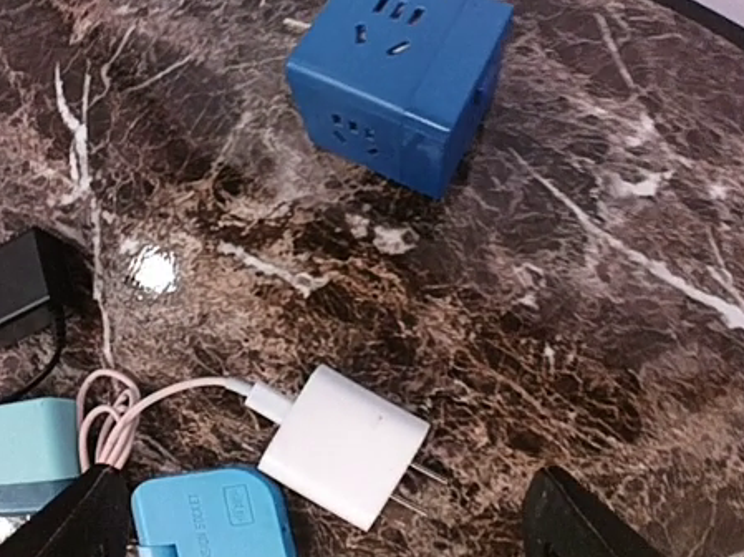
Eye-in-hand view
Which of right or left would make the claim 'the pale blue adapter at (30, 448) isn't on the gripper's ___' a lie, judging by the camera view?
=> Left
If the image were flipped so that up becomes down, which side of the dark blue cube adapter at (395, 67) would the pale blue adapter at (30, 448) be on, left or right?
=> Left
